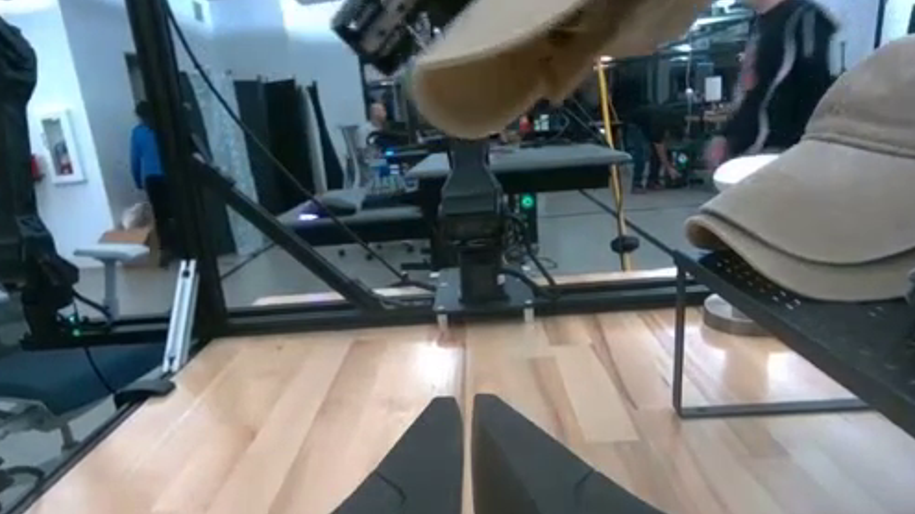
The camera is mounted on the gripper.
**What is the fingertip distance to the beige hat at (890,178)? Say it as you would aloud.**
Three hundred forty-one millimetres.

**What is the lateral distance, with direction, from the gripper tips to the tan hat at (512,56)? Say it as you would aloud.**
Right: thirty-eight millimetres.

**remaining TCP advance to the tan hat at (512,56)? Say it as you would aloud.**
Two hundred eighteen millimetres.

